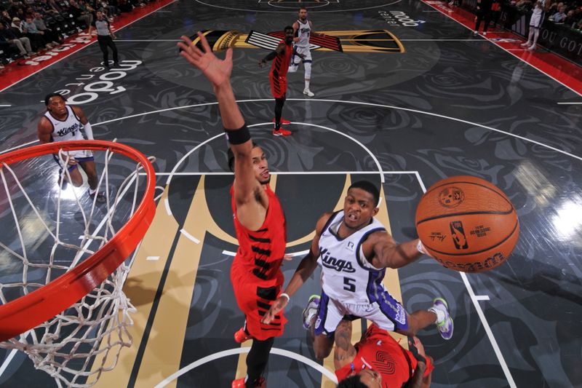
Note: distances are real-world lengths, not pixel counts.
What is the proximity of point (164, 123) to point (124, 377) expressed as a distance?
5666mm

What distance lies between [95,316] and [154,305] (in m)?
0.58

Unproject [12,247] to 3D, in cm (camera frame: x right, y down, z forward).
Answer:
(-372, 72, 484)

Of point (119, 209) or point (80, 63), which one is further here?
point (80, 63)

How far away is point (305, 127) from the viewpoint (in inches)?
299

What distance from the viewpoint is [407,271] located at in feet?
14.5

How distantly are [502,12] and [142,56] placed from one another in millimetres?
13891

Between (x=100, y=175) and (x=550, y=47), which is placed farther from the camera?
(x=550, y=47)

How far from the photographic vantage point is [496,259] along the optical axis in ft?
7.75

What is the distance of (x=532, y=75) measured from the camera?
10000mm

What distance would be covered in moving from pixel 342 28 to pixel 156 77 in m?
8.04

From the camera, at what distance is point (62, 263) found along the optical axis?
4508mm

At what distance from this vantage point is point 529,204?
542cm

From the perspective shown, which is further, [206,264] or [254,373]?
[206,264]

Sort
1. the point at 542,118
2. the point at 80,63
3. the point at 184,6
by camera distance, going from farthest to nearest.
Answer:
the point at 184,6 → the point at 80,63 → the point at 542,118

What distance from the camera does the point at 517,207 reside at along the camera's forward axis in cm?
538

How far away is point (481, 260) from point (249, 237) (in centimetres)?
154

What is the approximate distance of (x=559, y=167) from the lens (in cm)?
625

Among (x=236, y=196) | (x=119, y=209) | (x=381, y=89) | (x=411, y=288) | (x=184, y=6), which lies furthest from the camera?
(x=184, y=6)

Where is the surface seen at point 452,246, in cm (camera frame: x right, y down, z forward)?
(105, 34, 234)

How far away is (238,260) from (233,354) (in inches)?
49.0

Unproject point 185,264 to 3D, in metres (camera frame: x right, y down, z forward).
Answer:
(-1.32, 0.88, 4.54)

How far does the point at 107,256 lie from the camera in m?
2.26
